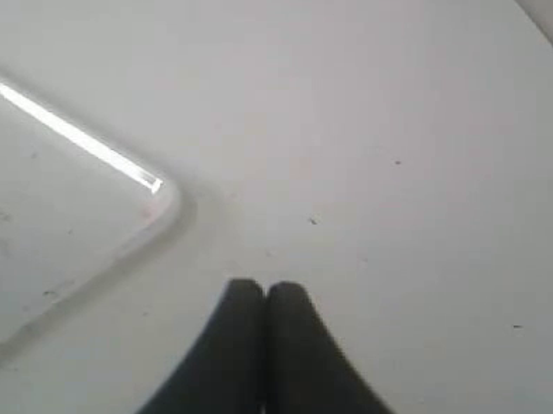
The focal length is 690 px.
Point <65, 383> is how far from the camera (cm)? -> 29.0 cm.
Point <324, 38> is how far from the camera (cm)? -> 54.3 cm.
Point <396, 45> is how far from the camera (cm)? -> 53.9 cm.
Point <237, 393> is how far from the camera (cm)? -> 8.3 cm.
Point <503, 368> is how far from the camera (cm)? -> 30.9 cm.
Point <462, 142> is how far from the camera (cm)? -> 43.9 cm.
